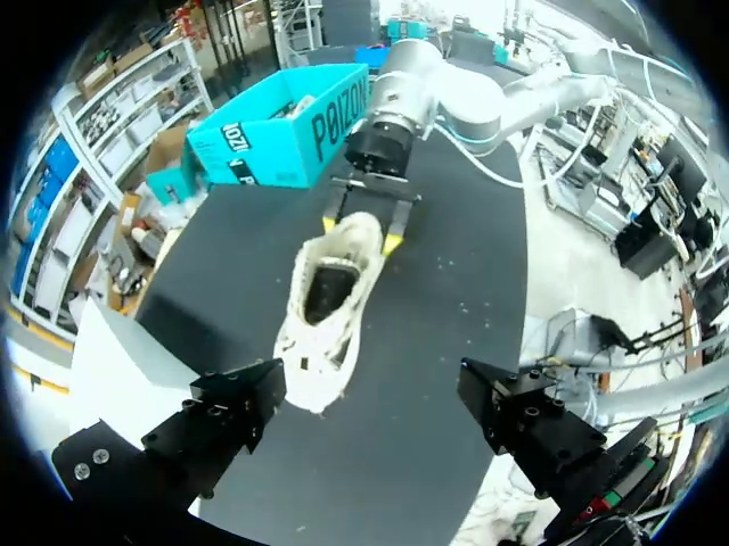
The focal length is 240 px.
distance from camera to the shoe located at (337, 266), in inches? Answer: Roughly 10.4 in.
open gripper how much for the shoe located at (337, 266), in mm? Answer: 78 mm
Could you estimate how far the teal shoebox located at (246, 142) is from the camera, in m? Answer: I'd estimate 0.336 m.
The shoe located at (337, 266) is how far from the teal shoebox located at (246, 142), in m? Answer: That's roughly 0.302 m.
